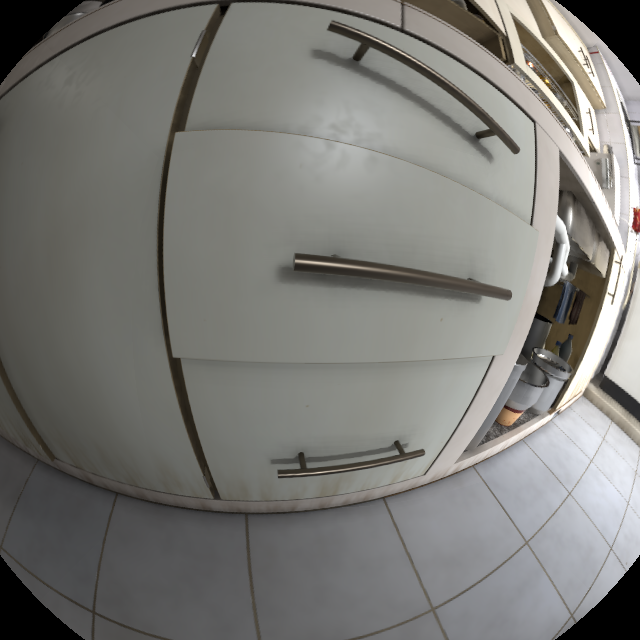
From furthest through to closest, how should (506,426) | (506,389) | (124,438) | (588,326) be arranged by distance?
(588,326) → (506,426) → (506,389) → (124,438)

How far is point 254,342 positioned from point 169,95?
0.784 feet

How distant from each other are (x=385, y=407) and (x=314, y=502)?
10.76 inches

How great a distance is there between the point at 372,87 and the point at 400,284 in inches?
7.50

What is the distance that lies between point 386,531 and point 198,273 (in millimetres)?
552

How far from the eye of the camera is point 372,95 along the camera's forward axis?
143 millimetres

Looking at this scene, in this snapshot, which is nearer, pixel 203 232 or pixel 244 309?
pixel 203 232

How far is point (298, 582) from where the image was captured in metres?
0.231

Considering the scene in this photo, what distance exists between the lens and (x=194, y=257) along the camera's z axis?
15.9 centimetres

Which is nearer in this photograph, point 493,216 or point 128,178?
point 128,178

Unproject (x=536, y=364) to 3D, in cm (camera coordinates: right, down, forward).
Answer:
(78.9, 16.2, 60.9)

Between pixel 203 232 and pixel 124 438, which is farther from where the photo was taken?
pixel 124 438

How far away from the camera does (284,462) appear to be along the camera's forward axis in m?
0.297

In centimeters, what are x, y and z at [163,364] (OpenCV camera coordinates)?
(-15.9, 4.5, 20.5)

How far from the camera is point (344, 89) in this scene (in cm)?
13.8

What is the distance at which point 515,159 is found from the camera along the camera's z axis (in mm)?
185

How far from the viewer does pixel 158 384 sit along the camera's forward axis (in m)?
0.212

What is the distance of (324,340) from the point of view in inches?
8.21

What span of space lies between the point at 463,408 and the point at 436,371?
0.454 feet

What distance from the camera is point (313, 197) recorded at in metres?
0.160

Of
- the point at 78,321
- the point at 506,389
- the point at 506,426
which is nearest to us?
the point at 78,321

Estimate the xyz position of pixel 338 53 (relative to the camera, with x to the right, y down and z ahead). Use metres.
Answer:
(0.017, -0.242, 0.119)

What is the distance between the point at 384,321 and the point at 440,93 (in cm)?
25.5
